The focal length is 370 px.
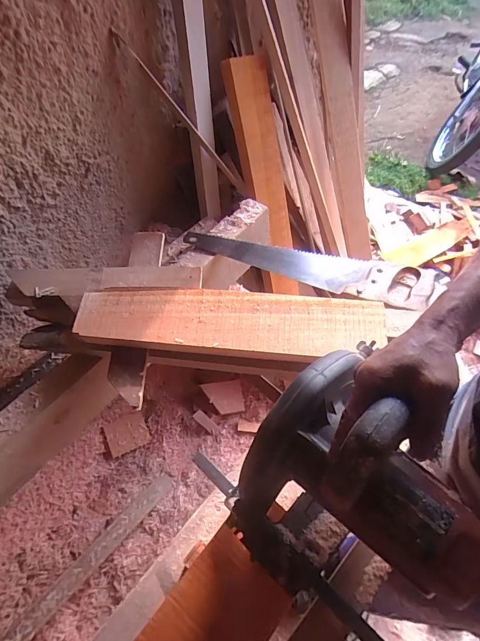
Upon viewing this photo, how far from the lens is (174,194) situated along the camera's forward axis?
1013mm

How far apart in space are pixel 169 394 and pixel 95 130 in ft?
2.884

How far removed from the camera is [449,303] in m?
0.353

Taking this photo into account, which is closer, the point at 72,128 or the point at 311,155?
the point at 72,128

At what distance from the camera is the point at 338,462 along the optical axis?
1.028 feet

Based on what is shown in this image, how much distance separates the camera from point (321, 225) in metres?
1.270

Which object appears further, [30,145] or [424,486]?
[30,145]

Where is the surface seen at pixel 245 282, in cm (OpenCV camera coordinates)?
(1.6, -11.2, 108.4)

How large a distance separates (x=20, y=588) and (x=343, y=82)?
1563mm

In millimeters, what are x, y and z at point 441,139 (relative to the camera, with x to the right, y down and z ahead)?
(1188, -1067, 2184)

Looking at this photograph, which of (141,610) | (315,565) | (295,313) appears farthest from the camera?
(295,313)

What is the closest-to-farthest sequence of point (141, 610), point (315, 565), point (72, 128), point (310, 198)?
point (315, 565) < point (141, 610) < point (72, 128) < point (310, 198)

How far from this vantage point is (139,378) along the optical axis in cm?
60.3

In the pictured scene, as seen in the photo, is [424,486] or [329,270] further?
[329,270]

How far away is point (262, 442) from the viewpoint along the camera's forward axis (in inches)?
14.27

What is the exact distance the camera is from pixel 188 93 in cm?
87.2

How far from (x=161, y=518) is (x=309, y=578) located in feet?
2.764

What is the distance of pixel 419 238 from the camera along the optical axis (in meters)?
1.607

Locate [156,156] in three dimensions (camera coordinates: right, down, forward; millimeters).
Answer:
(-209, -410, 927)

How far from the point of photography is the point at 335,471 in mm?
318

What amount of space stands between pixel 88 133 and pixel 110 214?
191 millimetres

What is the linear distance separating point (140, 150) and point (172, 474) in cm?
96.4

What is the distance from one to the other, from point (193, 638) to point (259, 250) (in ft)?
2.066
